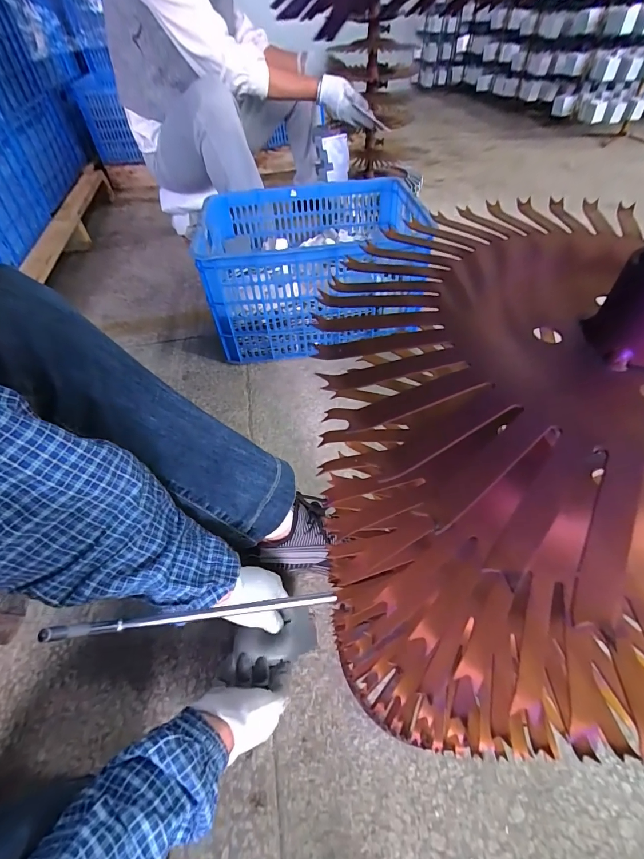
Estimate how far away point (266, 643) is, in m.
0.540
